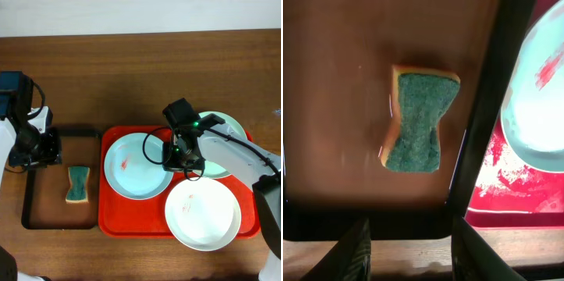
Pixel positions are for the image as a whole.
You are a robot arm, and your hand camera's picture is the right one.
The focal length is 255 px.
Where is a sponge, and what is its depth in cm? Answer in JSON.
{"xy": [420, 118], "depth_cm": 21.4}
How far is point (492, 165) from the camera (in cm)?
28.1
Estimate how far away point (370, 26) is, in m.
0.199
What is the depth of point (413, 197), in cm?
28.2
